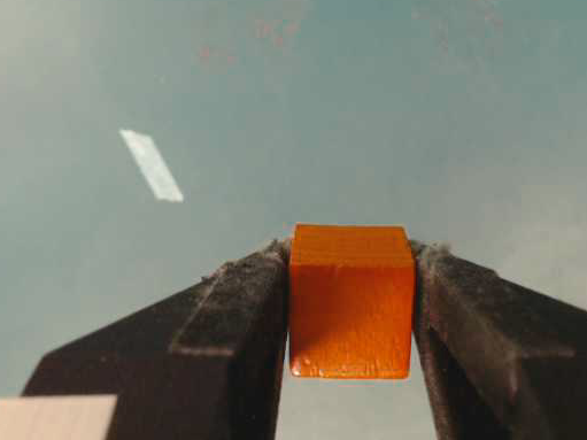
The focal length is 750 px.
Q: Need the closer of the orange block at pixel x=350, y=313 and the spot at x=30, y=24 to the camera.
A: Should be the orange block at pixel x=350, y=313.
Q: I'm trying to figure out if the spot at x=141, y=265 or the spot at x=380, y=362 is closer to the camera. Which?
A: The nearer one is the spot at x=380, y=362.
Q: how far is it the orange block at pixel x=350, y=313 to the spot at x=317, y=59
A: That's roughly 18.9 cm.
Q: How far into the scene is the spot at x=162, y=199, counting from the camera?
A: That's 32.1 cm.
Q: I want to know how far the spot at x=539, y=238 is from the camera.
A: Roughly 32.1 cm from the viewpoint.
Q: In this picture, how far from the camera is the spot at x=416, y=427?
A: Roughly 35.2 cm.
